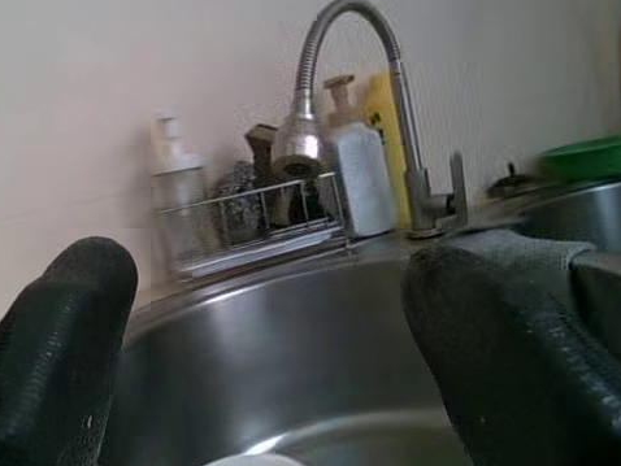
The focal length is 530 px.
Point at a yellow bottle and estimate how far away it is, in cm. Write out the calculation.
Position in the image: (380, 104)
Edges: (374, 75), (400, 226)
Apparent size = √((400 − 374)² + (226 − 75)²) = 153 px
Physical size ≈ 19.2 cm
Distance = focal length × physical size / apparent size = 530 × 19.2 / 153 = 66.5 cm
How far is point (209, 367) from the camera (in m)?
0.498
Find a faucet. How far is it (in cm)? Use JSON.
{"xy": [299, 149], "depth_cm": 38.1}
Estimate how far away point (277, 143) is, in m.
0.391
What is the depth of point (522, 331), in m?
0.067
